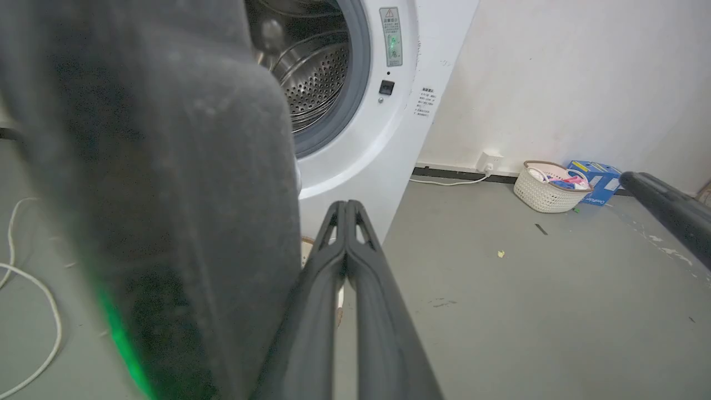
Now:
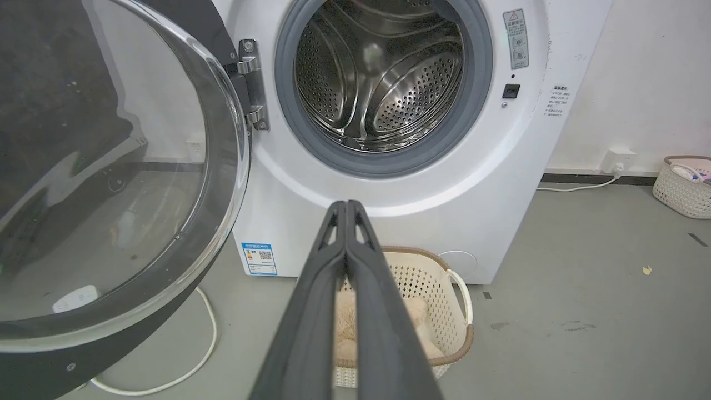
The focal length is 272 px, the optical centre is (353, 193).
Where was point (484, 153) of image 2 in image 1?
[364, 145]
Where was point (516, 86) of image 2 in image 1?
[391, 84]
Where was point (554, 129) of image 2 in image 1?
[423, 128]
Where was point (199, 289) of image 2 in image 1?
[41, 283]
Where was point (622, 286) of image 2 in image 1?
[480, 267]
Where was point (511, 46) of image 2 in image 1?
[387, 43]
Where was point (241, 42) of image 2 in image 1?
out of view
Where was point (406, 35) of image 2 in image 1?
[306, 17]
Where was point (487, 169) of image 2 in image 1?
[366, 160]
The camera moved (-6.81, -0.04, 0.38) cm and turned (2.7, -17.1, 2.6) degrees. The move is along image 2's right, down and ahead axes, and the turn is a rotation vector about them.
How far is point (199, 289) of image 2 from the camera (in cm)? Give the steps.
In image 1: (41, 283)
Lens distortion: too large to triangulate
Depth: about 65.6 cm
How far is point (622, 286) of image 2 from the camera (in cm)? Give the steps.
In image 1: (480, 267)
Lens distortion: too large to triangulate
Depth: about 67.7 cm
